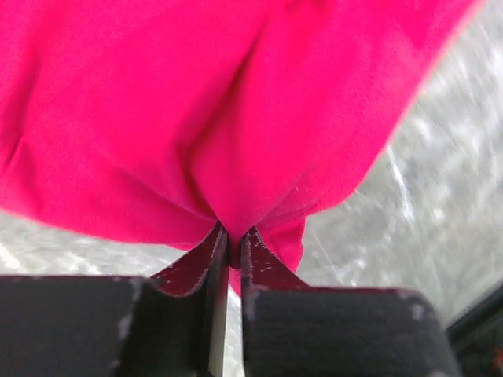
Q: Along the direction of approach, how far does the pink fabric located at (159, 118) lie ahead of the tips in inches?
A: 1.9 inches
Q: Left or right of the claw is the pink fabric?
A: left
